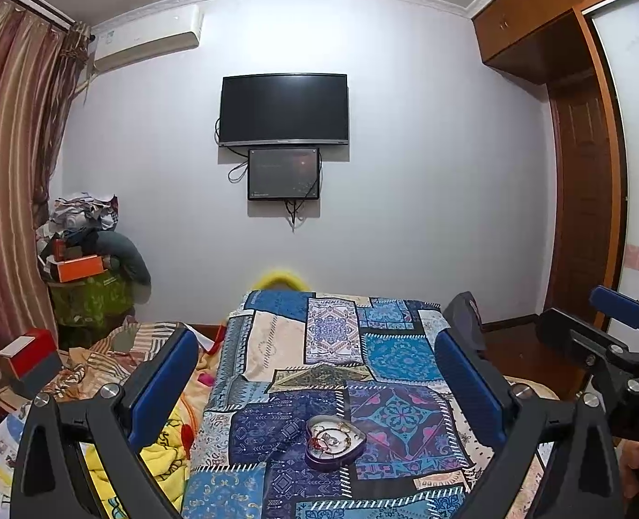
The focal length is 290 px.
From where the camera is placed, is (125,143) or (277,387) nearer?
(277,387)

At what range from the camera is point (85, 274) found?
3.699 ft

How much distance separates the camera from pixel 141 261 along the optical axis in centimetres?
149.7

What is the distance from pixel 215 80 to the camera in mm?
1408

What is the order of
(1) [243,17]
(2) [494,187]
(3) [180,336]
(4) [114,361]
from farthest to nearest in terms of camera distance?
(2) [494,187] → (1) [243,17] → (4) [114,361] → (3) [180,336]

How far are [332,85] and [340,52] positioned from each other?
295mm

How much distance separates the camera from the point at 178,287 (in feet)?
5.40

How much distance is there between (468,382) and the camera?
85 mm

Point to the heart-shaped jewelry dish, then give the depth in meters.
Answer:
[335,441], 0.389 meters

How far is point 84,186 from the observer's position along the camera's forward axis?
1.45m

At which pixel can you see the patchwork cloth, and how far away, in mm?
(389, 359), 778 mm

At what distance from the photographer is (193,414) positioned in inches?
19.79

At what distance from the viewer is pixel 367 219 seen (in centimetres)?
164.8

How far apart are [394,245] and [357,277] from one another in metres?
0.30

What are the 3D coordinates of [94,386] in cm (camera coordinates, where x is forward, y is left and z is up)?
(60.5, 68.9, -40.1)

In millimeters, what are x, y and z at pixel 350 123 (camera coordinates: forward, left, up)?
(1527, -181, 793)

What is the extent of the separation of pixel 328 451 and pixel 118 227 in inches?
72.49

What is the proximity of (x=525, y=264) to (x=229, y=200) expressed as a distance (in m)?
2.19

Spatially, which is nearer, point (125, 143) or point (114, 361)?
point (114, 361)
